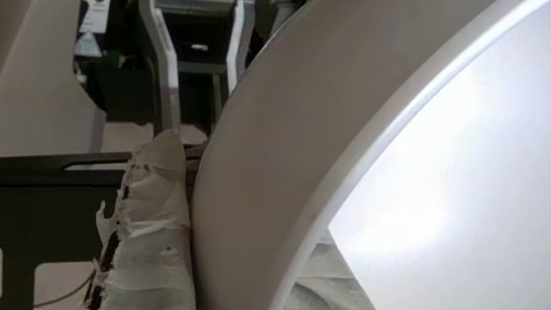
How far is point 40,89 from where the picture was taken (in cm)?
81.0

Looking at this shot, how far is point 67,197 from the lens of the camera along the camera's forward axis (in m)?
0.29

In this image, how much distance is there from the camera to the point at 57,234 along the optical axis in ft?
0.98

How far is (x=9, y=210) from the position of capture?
0.28 meters
